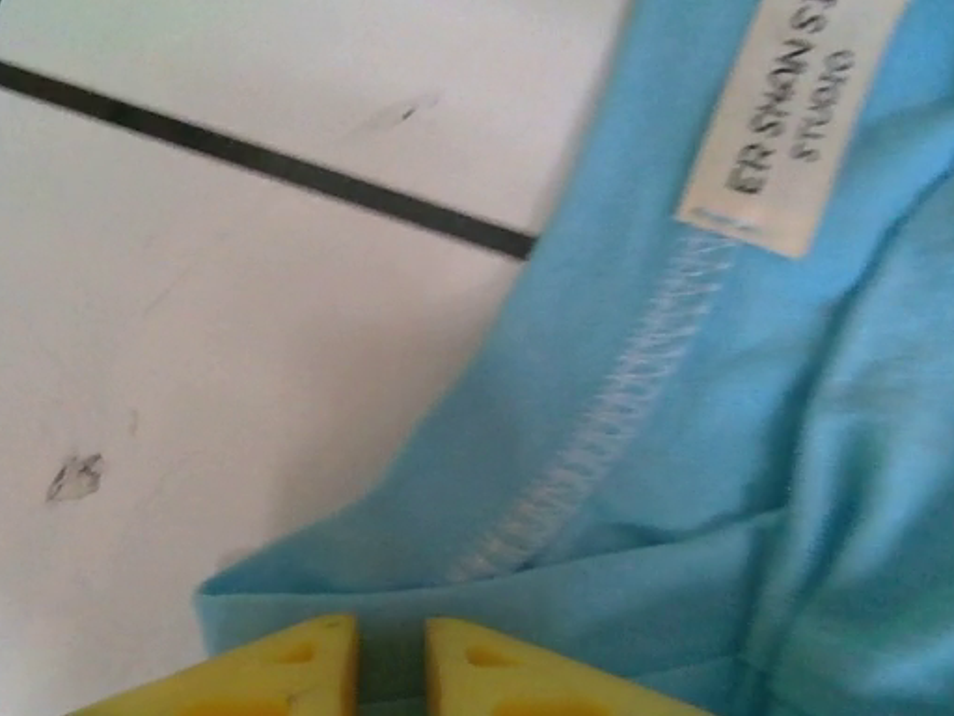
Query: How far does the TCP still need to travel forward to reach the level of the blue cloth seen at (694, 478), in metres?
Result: 0.008 metres.
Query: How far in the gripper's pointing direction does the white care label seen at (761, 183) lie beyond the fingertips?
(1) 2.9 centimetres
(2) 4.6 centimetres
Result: 1
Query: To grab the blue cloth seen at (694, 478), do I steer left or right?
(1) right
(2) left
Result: 1
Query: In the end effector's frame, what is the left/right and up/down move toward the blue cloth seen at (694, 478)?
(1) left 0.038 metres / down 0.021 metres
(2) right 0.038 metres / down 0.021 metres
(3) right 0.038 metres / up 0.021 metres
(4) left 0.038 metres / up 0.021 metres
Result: 3
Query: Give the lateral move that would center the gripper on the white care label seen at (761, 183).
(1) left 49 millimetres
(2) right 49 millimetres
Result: 2
